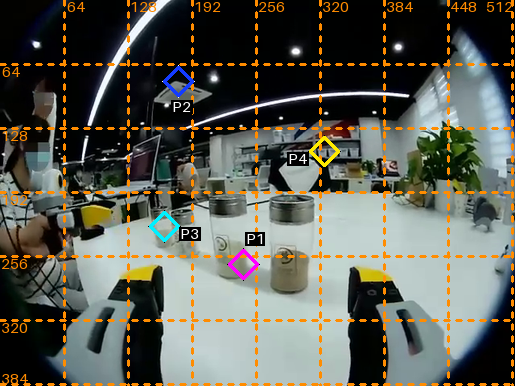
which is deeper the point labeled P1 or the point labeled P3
the point labeled P3
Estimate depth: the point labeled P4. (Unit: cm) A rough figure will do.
~463 centimetres
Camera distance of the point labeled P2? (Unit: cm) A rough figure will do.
~218 centimetres
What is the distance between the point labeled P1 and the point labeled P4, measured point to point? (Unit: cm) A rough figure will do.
~503 centimetres
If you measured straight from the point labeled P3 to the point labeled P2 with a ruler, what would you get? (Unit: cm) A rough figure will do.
~290 centimetres
